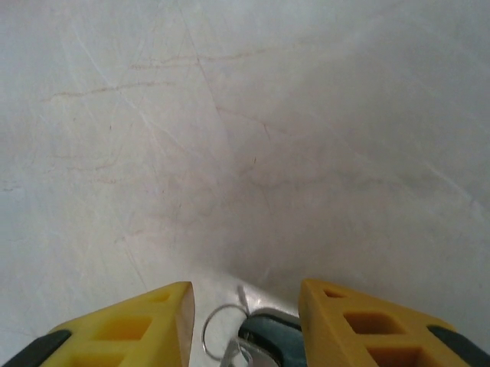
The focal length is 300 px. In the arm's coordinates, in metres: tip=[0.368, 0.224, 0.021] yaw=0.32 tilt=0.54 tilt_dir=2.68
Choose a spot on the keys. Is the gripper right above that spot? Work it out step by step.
Keys: at (264, 331)
Where the gripper would land: (256, 286)
Offset right in the picture ≈ 0.004 m
Offset up in the picture ≈ -0.015 m
Picture right, in the arm's axes = (cos(yaw), sin(yaw)) = (cos(0.32), sin(0.32)) = (0.949, 0.315)
Picture up, in the arm's axes = (-sin(yaw), cos(yaw)) = (-0.315, 0.949)
Move = offset right * picture right + offset up * picture up = 0.004 * (0.949, 0.315) + (-0.015) * (-0.315, 0.949) = (0.009, -0.013) m
Goal = tip + move = (0.368, 0.224) + (0.009, -0.013) = (0.377, 0.211) m
Length of the move = sqrt(0.009^2 + (-0.013)^2) = 0.016 m
Lined up (within 0.02 m)? 0.016 < 0.02, so yes
